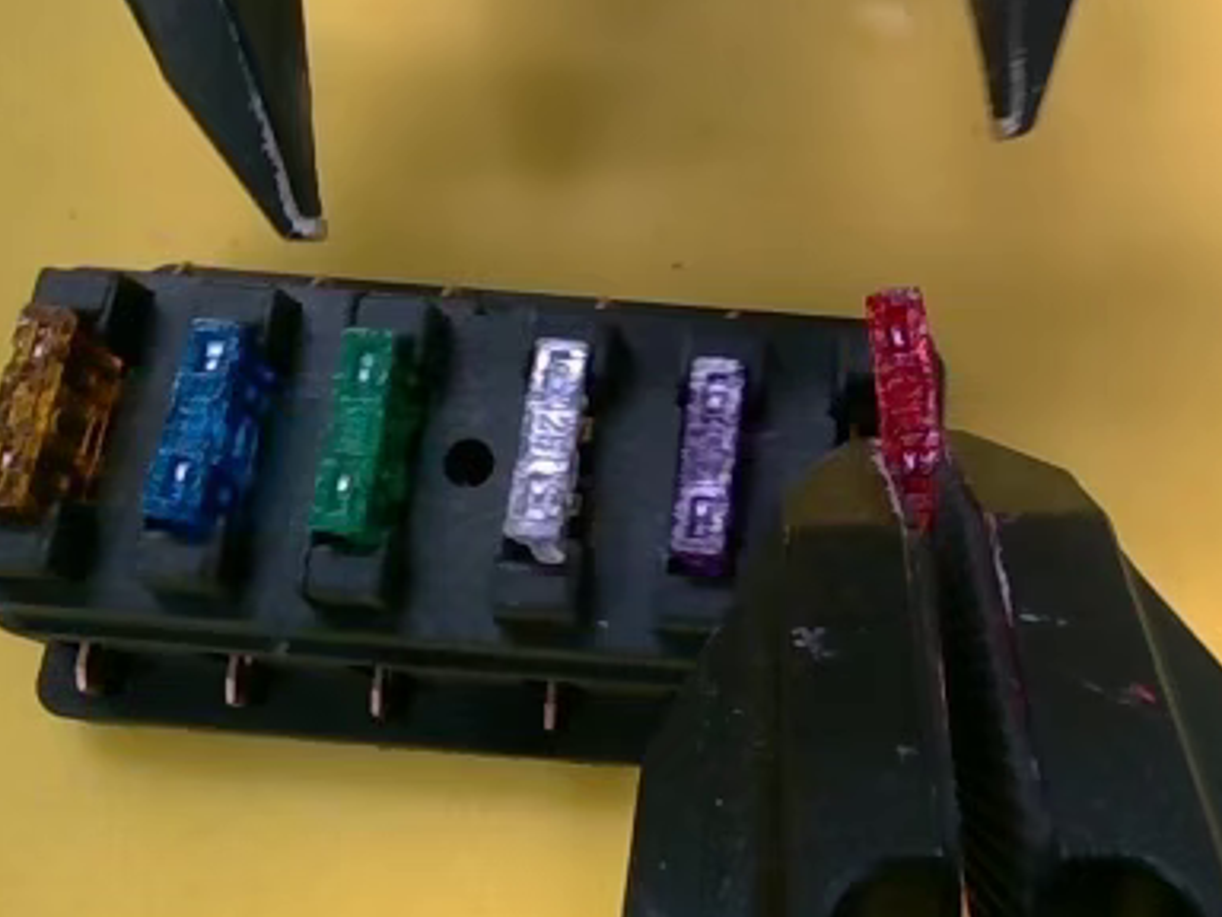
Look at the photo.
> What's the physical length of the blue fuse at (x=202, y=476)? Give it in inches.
0.8 inches
